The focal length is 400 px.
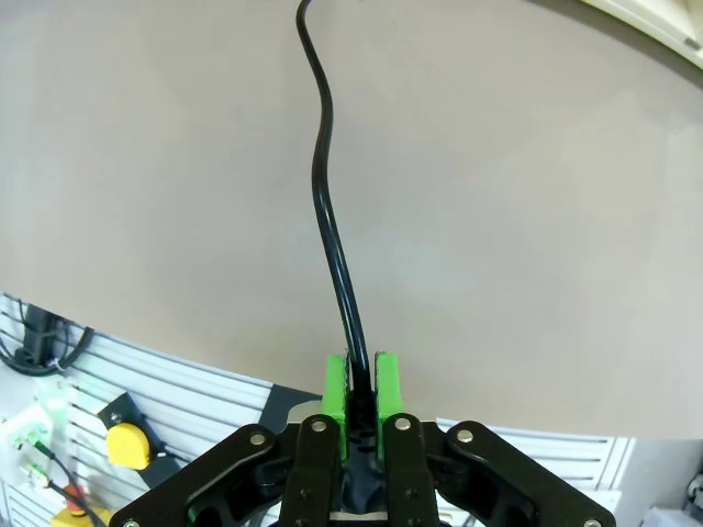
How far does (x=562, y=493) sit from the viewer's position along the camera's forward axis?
0.247 feet

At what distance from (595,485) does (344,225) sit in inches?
20.66

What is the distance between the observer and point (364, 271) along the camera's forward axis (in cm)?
30.4

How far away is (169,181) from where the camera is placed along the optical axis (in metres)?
0.304

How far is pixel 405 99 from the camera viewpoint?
12.05 inches

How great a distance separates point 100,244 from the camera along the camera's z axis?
11.92 inches

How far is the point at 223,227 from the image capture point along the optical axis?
304 mm

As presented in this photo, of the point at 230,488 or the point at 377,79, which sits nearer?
the point at 230,488

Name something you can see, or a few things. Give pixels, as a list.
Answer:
- thin black cable (326, 198)

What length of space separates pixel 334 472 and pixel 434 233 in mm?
240

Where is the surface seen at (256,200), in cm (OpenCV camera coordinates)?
(-7.5, -5.6, 30.4)

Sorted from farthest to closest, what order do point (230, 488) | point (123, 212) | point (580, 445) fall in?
point (580, 445) → point (123, 212) → point (230, 488)

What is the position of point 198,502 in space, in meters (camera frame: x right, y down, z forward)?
(-0.038, 0.056, 0.081)

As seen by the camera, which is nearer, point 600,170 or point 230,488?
point 230,488

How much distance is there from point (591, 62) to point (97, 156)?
486 millimetres

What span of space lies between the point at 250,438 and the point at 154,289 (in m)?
0.244

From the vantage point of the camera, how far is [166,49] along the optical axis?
1.000ft

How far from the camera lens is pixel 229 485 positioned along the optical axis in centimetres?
9.0
